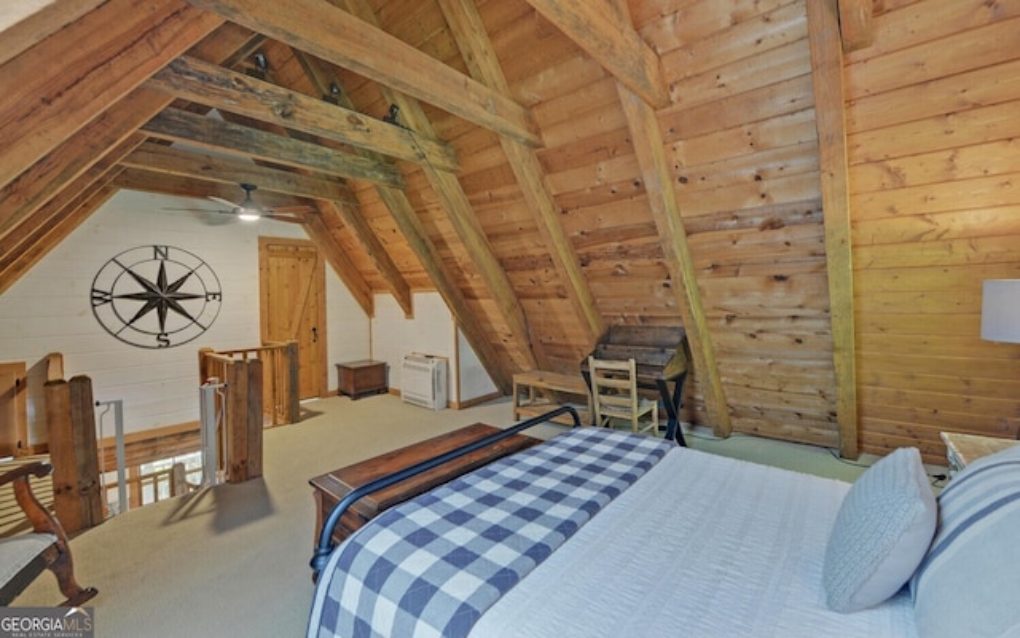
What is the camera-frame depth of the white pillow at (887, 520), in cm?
102.1
